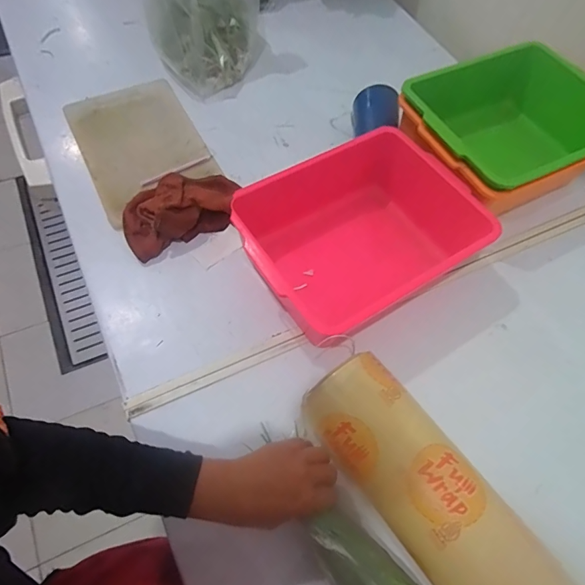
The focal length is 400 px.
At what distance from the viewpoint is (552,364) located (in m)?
0.556

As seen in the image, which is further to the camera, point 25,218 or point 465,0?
point 25,218

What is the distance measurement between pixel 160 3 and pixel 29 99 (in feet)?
0.946

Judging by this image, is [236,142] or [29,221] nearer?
[236,142]

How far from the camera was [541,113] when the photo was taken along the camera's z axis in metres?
0.758

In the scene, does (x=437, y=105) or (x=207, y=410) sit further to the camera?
(x=437, y=105)

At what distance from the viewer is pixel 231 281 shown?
0.571 meters

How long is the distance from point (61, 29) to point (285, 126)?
500 mm

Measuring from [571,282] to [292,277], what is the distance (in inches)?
16.11

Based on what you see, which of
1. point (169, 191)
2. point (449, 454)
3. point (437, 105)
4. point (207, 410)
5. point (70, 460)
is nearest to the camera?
point (70, 460)

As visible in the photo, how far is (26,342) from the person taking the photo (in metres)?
1.388

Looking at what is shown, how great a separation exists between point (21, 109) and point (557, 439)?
1030 mm

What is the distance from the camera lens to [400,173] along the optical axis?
61.1 centimetres

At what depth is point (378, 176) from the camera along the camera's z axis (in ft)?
2.087

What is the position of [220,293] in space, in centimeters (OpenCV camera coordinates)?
(-10.2, 0.3, 56.1)

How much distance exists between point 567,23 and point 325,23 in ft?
1.584

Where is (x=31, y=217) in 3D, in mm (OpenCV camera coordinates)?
(-1092, -308, 1659)

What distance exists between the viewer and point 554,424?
0.531 m

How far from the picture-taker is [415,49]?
0.900m

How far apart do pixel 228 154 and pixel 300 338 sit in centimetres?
34.3

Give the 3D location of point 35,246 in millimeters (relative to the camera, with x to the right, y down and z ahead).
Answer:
(-1043, -181, 1604)

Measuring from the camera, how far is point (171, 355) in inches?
19.96

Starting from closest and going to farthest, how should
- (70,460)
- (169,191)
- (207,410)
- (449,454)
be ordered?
(70,460), (449,454), (207,410), (169,191)
